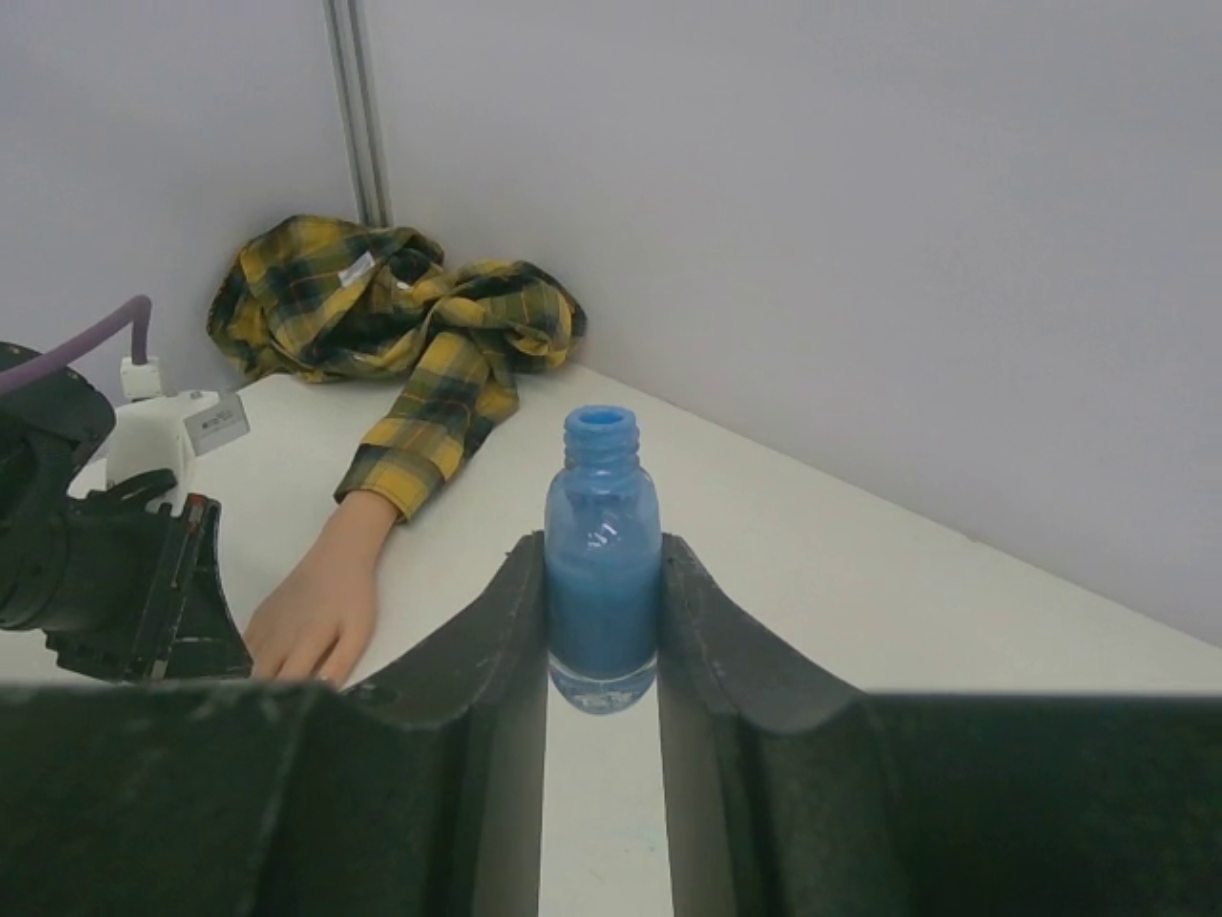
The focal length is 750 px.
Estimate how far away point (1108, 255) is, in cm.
49.0
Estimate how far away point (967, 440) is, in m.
0.617
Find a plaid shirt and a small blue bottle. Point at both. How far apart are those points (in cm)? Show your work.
Plaid shirt: at (325, 300), depth: about 79.3 cm
Small blue bottle: at (604, 524), depth: about 12.0 cm
Offset across the image: about 35.9 cm
Depth offset = 79.3 - 12.0 = 67.3 cm
Distance = sqrt(offset across the image^2 + depth offset^2) = sqrt(35.9^2 + 67.3^2) = 76.3 cm
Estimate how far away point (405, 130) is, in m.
0.827
